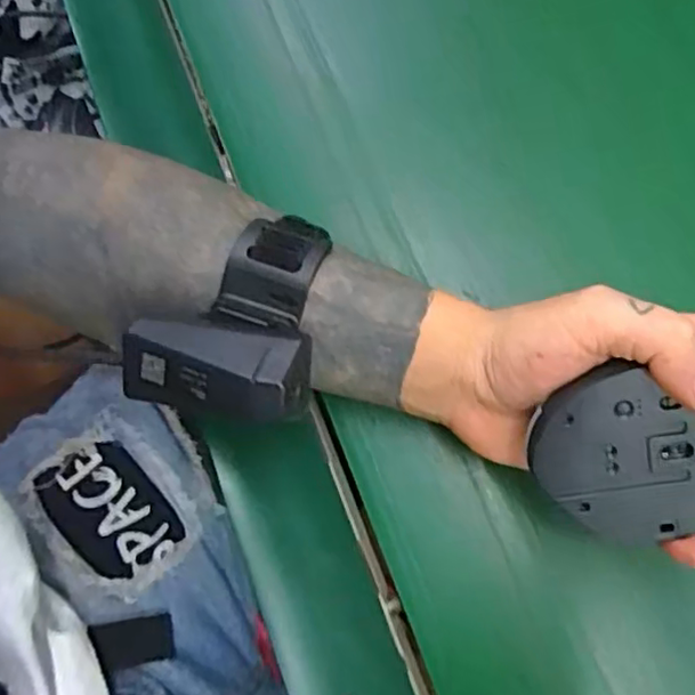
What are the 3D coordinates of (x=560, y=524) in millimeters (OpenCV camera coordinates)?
(105, 83, 336)

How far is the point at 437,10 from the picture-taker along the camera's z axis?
667 mm

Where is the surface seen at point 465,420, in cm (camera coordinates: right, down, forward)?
(5.0, 2.9, 28.8)

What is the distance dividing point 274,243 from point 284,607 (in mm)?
168

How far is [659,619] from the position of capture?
0.325 metres

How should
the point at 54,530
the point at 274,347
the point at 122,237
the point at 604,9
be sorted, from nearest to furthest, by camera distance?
the point at 274,347, the point at 122,237, the point at 54,530, the point at 604,9

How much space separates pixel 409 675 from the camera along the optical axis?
0.320m

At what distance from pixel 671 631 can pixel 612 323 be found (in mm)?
175

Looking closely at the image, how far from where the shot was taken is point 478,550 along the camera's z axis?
0.339 metres

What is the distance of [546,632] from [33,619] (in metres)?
0.245

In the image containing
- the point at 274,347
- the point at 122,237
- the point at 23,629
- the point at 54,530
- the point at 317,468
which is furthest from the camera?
the point at 54,530

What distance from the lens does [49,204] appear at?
29.4cm

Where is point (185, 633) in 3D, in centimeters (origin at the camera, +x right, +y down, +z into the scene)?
(-9.6, 17.3, 48.0)

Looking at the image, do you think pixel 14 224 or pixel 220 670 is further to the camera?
pixel 220 670

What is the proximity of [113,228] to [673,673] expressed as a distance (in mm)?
313

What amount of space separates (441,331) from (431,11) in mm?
523

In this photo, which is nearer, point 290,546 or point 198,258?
point 198,258

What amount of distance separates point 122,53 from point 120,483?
0.876 ft

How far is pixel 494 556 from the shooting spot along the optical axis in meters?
0.338

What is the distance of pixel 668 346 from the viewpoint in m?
0.223

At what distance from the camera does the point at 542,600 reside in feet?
1.091

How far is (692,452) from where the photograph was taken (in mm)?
251

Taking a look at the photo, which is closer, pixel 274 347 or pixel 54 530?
pixel 274 347
